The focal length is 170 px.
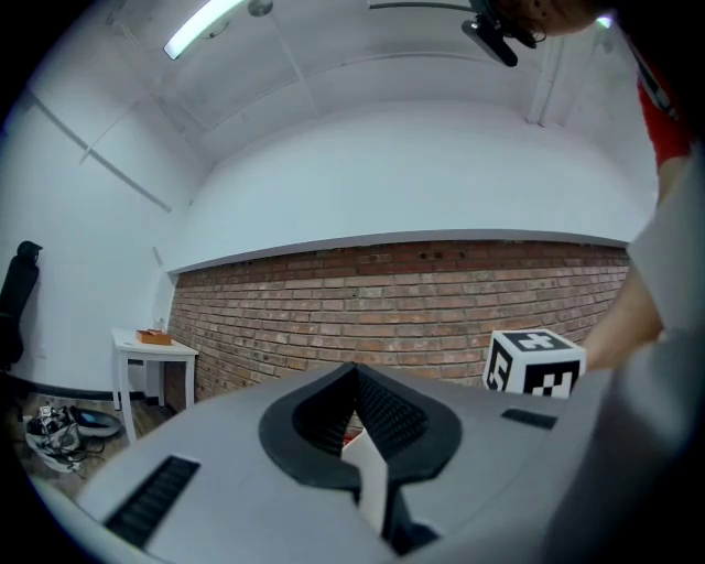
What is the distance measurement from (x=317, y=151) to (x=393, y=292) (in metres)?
1.195

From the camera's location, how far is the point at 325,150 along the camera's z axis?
3.465ft

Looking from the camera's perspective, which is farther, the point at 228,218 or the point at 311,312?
the point at 228,218

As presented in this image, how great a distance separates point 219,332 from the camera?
37.40 inches

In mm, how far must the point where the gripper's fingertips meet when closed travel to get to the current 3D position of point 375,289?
679

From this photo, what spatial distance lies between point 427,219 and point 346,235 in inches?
14.94

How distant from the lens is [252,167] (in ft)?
4.197

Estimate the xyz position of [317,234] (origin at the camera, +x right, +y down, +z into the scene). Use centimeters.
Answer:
(-17.2, -23.6, 80.0)

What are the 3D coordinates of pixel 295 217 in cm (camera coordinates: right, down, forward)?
(-32.0, -36.2, 87.8)

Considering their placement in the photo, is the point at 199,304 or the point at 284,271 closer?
the point at 284,271

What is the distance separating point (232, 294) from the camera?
3.321ft

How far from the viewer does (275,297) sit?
2.969 ft

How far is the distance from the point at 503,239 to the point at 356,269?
2.523 feet

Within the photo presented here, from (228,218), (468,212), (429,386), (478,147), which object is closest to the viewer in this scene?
(429,386)

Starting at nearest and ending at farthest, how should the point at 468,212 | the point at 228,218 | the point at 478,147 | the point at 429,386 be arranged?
1. the point at 429,386
2. the point at 468,212
3. the point at 478,147
4. the point at 228,218

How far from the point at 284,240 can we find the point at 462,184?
98.8cm

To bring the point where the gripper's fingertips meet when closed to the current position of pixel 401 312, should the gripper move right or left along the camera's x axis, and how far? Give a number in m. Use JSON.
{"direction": "right", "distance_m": 0.211}

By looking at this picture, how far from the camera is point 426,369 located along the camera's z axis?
2.025 ft

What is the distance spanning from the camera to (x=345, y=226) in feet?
2.542

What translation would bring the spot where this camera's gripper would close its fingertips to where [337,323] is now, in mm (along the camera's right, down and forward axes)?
(-79, 146, 663)

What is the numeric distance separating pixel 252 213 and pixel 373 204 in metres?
0.837

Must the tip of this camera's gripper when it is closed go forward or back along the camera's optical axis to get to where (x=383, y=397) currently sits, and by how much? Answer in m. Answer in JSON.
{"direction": "back", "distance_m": 0.035}

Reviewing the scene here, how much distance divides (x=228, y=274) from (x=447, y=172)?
1.596m

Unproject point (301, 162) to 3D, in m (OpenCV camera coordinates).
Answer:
(-0.387, -0.902, 1.072)

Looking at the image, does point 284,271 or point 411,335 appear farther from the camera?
point 284,271

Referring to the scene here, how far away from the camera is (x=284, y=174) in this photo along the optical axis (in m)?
1.071

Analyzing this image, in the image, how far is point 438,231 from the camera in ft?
2.201
